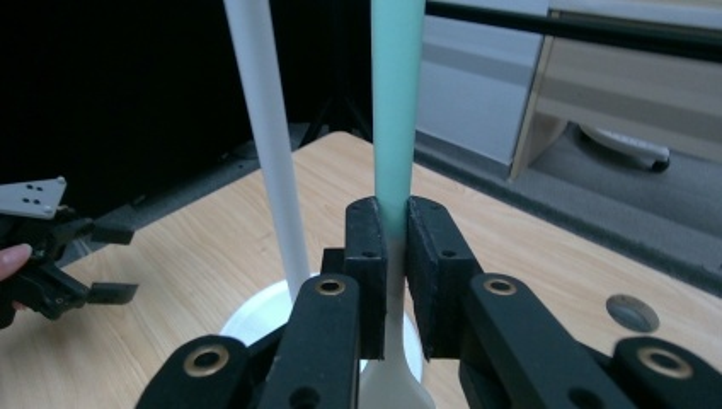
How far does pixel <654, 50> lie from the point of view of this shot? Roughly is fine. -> roughly 0.82 metres
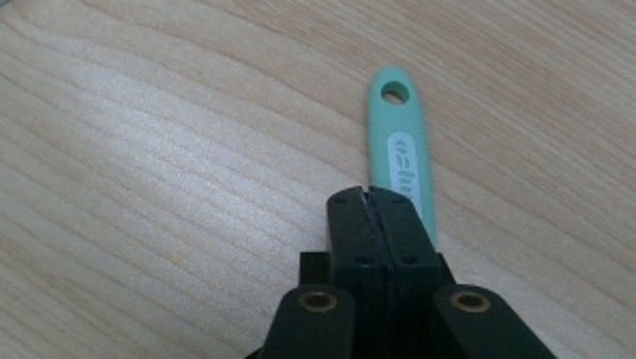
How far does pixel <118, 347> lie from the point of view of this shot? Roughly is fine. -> roughly 0.11 metres
